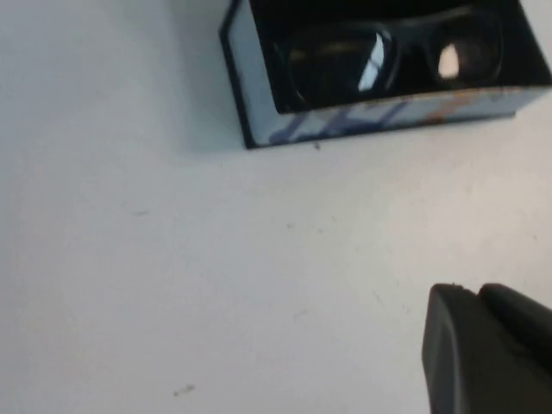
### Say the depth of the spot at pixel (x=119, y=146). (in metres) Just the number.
0.235

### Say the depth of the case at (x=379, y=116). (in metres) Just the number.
0.258

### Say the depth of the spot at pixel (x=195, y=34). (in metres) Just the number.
0.265

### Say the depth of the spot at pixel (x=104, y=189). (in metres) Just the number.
0.227

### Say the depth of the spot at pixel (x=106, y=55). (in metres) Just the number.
0.249

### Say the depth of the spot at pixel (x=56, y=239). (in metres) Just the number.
0.216

